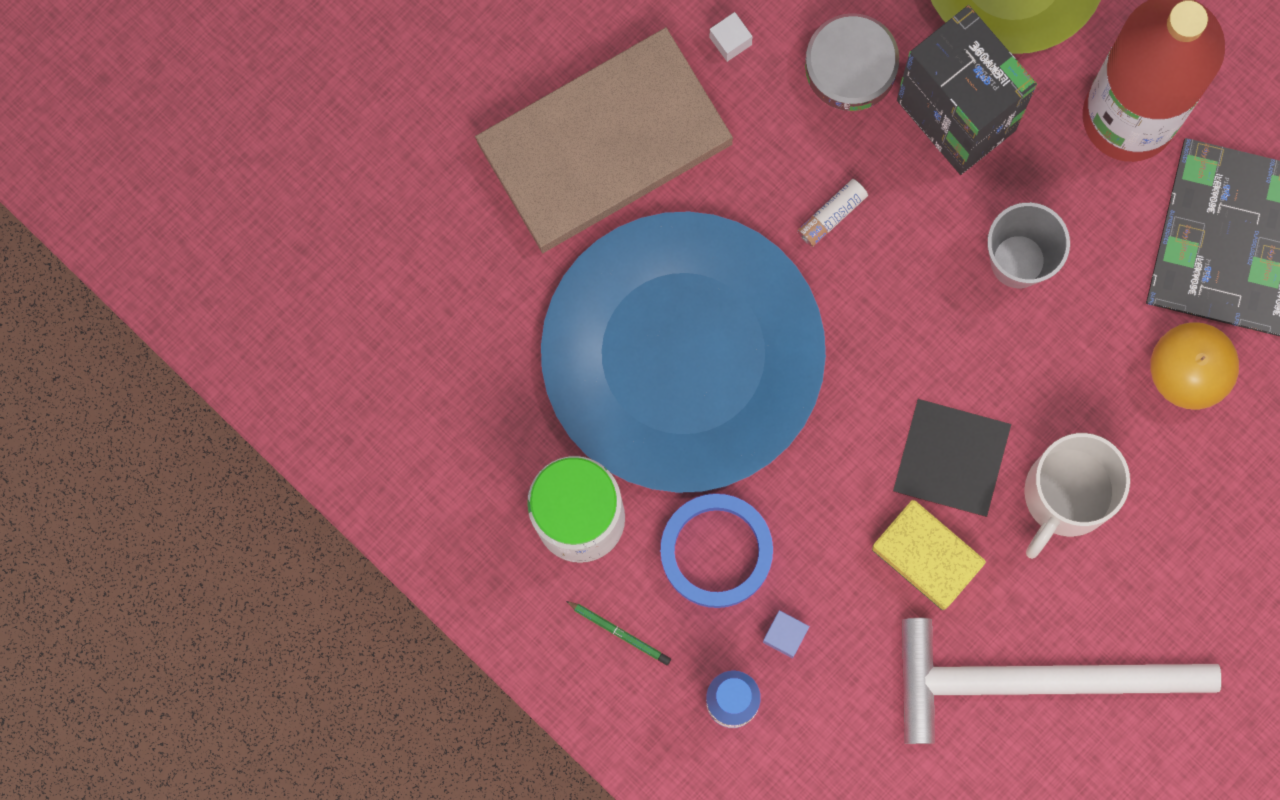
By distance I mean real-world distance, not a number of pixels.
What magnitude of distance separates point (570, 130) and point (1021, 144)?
16.34 inches

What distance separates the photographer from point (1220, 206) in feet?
8.31

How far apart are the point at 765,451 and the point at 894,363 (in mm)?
145

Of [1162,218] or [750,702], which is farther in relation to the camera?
[1162,218]

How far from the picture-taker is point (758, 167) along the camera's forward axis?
255.6cm

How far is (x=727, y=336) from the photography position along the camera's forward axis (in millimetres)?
2529

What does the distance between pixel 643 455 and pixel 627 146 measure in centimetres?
28.3

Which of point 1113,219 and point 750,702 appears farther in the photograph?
point 1113,219

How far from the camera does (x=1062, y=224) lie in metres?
2.46

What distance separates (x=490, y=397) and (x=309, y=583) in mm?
934

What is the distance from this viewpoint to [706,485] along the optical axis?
8.192 feet

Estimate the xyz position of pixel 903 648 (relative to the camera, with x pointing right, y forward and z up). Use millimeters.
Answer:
(234, 2471, -221)

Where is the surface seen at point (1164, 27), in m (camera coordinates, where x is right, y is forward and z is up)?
(0.429, 2.272, 0.305)

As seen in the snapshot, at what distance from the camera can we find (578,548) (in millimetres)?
2379

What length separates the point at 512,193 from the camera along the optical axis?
252.7 cm

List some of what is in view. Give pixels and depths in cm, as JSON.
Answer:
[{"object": "bottle", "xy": [733, 699], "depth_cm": 236.8}, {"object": "cube", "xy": [730, 36], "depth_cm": 254.6}]

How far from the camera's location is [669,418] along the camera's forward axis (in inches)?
99.17
